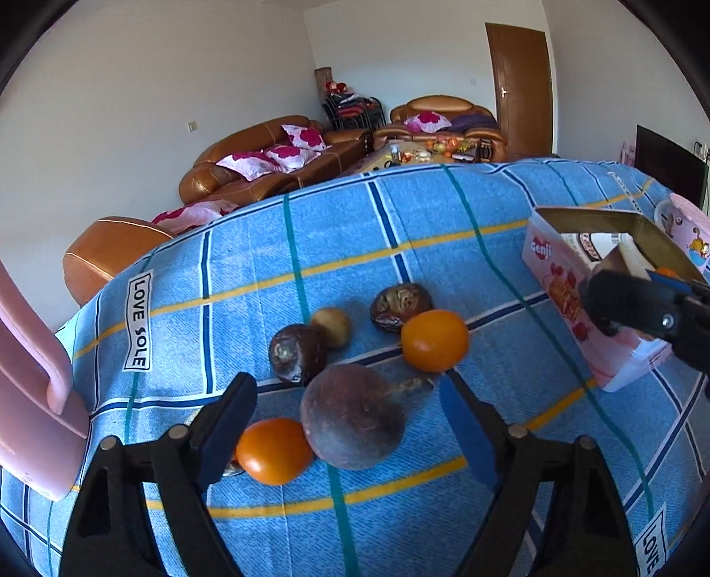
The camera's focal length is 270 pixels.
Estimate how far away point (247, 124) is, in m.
2.331
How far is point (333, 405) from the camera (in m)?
0.101
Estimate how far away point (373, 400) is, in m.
0.102
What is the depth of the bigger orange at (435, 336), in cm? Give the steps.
Physical size ≈ 3.5 cm
Opposite edges: (435, 309), (435, 373)
Size in the image = 373 − 309 = 64 px
Depth = focal length × physical size ÷ size in the image = 270 × 3.5 ÷ 64 = 14.8 cm
